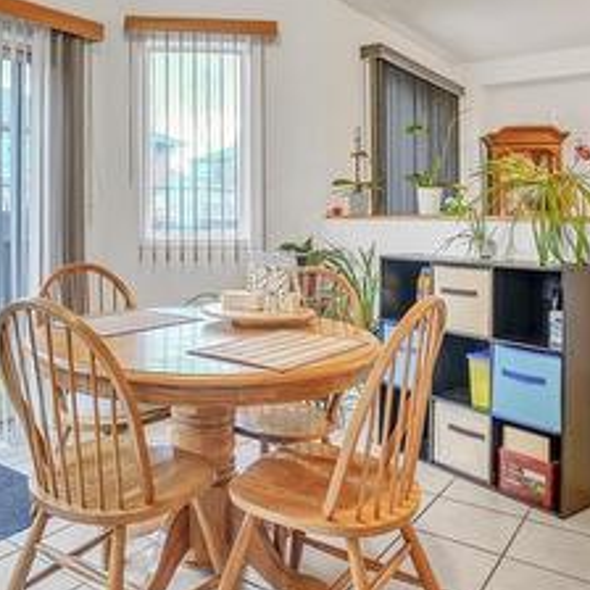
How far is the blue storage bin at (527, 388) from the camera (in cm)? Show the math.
Edge pixels: (526, 346), (527, 427)
Actual size ≈ 32.7 cm
Apparent size = √((527 − 526)² + (427 − 346)²) = 81 px
Focal length ≈ 640 px
Depth = focal length × actual size / apparent size = 640 × 32.7 / 81 = 258.4 cm
